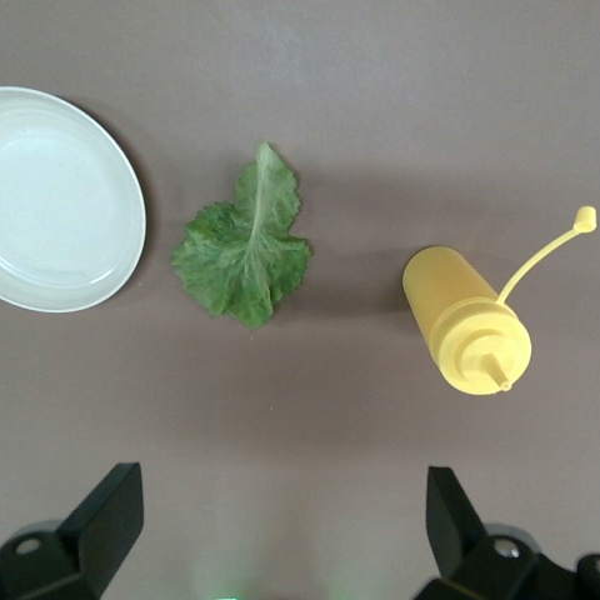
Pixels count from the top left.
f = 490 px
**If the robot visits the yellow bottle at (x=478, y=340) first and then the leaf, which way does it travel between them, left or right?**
left

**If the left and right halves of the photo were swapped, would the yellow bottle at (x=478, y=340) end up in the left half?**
yes

